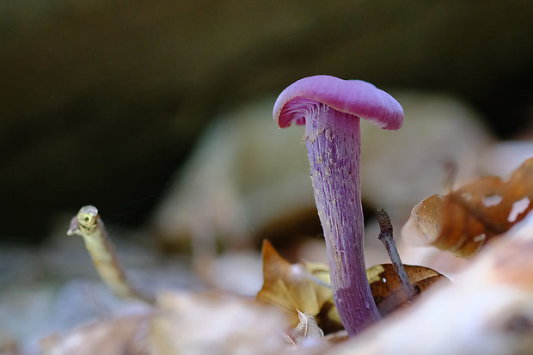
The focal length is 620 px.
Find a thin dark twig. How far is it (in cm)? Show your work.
Pixel: (395, 254)
Opposite edges: (377, 210), (412, 300)
Size in the image = sqrt((412 - 377)^2 + (300 - 210)^2) = 97 px
Actual size ≈ 2.3 cm
Distance from the camera = focal length * actual size / size in the image = 620 * 2.3 / 97 = 14.7 cm
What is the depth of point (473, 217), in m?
0.188
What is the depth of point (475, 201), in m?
0.190
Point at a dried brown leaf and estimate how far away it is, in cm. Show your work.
Pixel: (296, 285)
Opposite edges: (263, 264), (340, 320)
Size in the image = sqrt((340 - 263)^2 + (320 - 264)^2) = 95 px
Actual size ≈ 2.8 cm
Distance from the camera = focal length * actual size / size in the image = 620 * 2.8 / 95 = 18.3 cm
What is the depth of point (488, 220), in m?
0.188
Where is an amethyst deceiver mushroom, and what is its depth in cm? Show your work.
Pixel: (340, 176)
Opposite edges: (327, 76), (356, 333)
Size in the image = sqrt((356 - 327)^2 + (333 - 76)^2) = 259 px
Actual size ≈ 6.7 cm
Distance from the camera = focal length * actual size / size in the image = 620 * 6.7 / 259 = 16.0 cm
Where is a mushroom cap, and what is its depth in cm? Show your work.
Pixel: (338, 100)
Opposite edges: (278, 97), (400, 106)
Size in the image = sqrt((400 - 278)^2 + (106 - 97)^2) = 122 px
Actual size ≈ 2.9 cm
Distance from the camera = focal length * actual size / size in the image = 620 * 2.9 / 122 = 14.7 cm
